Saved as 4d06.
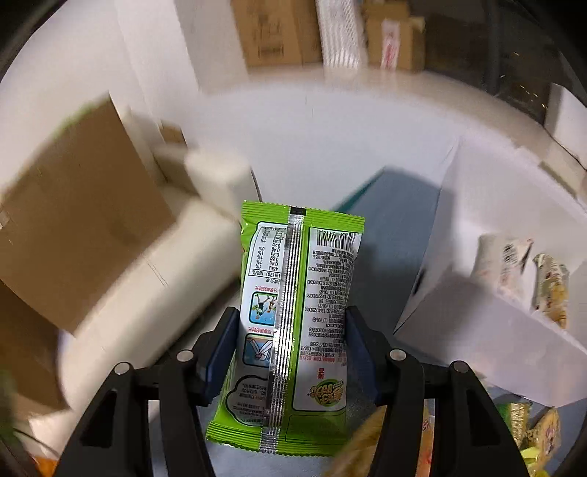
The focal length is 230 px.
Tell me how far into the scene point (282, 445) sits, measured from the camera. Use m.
0.077 m.
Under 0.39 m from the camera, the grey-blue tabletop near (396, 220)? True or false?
True.
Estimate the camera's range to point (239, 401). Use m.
0.091 m.
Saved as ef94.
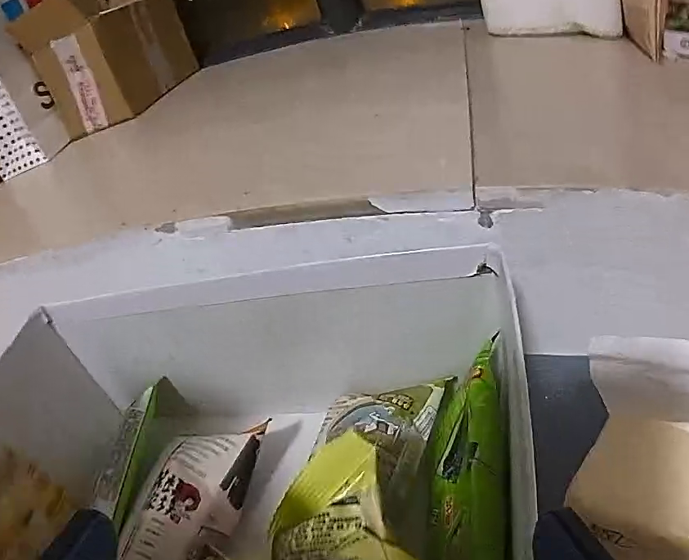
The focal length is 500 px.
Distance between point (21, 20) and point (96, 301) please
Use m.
0.521 m.
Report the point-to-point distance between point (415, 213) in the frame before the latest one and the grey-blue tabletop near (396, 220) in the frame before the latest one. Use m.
0.034 m.
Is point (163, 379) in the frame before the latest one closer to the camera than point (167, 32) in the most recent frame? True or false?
True.
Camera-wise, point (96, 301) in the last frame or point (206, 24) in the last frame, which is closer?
Point (96, 301) in the last frame.
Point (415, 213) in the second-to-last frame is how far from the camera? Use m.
0.263 m.
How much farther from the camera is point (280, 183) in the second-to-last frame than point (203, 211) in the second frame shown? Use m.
0.277 m.
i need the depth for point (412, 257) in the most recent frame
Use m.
0.238 m.
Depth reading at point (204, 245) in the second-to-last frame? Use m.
0.651 m.
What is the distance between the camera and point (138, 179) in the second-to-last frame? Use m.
0.515 m.
